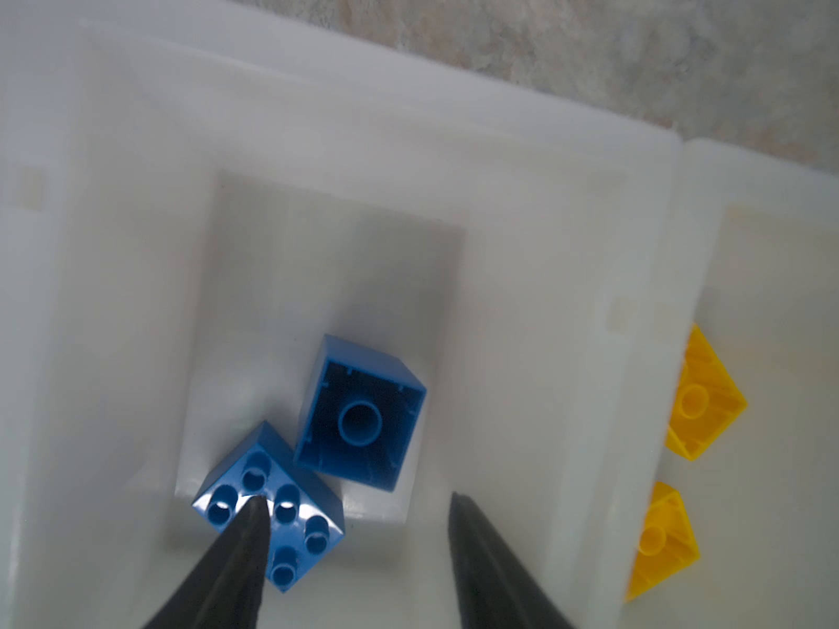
Aligning the claw with the blue lego at (366, 394) in the gripper's own frame takes 1 mm to the left and 18 mm up.
